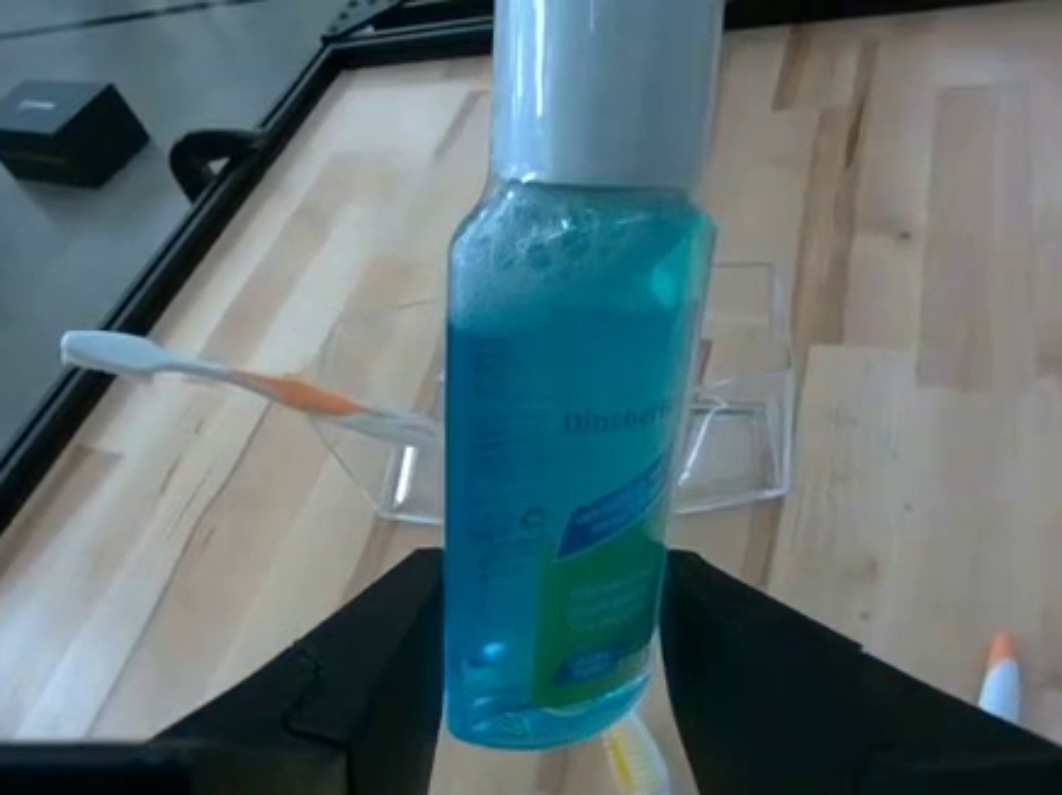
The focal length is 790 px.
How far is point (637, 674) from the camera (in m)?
0.099
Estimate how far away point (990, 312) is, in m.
0.344
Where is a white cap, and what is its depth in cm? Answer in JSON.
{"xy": [606, 93], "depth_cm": 7.3}
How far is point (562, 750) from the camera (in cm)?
28.7
